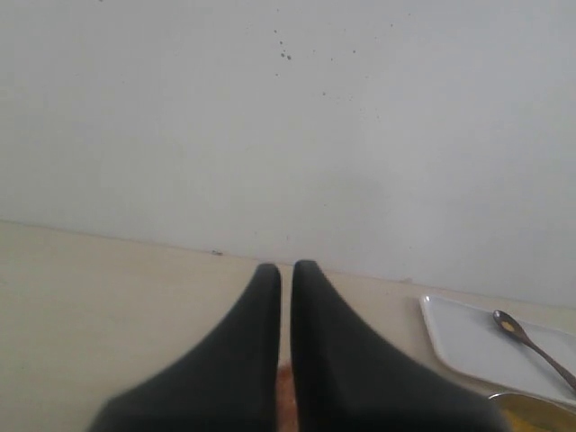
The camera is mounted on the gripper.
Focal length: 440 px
The z-distance from the camera to the spot at pixel (79, 262) is 61.5 centimetres.
The spot at pixel (18, 152) and the spot at pixel (95, 361) differ in depth, and the closer of them is the spot at pixel (95, 361).
From the viewpoint of this photo, the spot at pixel (403, 146) is 71.3 centimetres away.
The estimated depth of the spot at pixel (437, 115) from the camera is 69.8 centimetres.
